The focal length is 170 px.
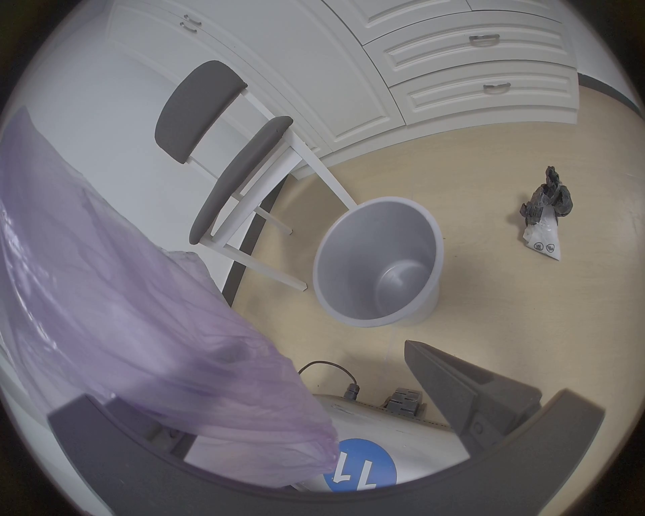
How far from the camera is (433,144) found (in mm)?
559

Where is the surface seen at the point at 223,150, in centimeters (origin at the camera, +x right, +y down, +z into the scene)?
(-65.9, -71.6, 94.8)

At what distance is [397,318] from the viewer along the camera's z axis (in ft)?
0.668

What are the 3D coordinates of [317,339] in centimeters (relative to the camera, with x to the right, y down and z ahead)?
(-1.7, 26.6, 54.4)

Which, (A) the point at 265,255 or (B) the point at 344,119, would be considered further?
(A) the point at 265,255

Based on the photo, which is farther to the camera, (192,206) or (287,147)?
(192,206)

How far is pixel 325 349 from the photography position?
0.509m

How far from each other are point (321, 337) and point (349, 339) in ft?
0.344

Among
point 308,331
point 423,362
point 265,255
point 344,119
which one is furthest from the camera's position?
point 265,255

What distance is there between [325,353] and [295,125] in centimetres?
100.3

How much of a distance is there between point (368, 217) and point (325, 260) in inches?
4.90

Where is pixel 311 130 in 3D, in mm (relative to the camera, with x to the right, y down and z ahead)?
(-57, -636, 751)

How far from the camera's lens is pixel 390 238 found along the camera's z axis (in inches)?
14.90

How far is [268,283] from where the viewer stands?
0.860m

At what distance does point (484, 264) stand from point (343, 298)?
35.5 cm

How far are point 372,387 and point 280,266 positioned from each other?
0.657 metres

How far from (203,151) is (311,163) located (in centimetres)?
101.9

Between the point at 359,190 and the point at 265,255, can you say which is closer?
the point at 359,190

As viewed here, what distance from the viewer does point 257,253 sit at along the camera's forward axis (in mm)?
1083

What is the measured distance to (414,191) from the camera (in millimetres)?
541

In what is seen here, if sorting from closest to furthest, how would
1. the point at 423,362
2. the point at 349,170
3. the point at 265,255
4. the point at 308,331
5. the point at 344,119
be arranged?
the point at 423,362 → the point at 308,331 → the point at 344,119 → the point at 349,170 → the point at 265,255

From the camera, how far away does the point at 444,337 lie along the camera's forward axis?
0.328 metres

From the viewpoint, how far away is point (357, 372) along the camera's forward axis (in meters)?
0.418
